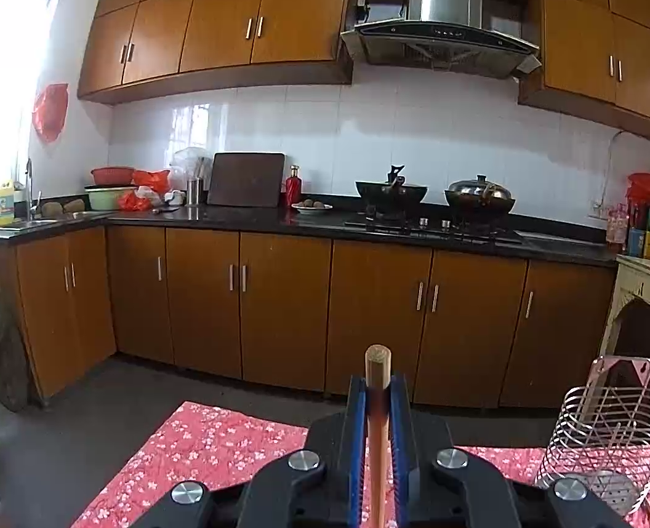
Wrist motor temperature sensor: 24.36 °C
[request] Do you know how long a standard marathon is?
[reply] A standard marathon is 42.195 kilometres long, or about 26.2 miles.
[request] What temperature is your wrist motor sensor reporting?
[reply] My wrist motor sensor reads 24.36 °C.
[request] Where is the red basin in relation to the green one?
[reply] The red basin is on top of the green one.
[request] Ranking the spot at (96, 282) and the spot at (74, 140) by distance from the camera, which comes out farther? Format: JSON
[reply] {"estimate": "spot at (74, 140)"}
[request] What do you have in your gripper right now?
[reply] A light wooden stick.
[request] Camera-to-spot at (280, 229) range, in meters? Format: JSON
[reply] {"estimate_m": 1.46}
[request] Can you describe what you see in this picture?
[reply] I see a kitchen with brown wooden cabinets, a dark countertop and a gas stove under a range hood, with my gripper in front above a floral cloth.
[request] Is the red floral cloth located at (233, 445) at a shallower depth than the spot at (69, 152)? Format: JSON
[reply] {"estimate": true}
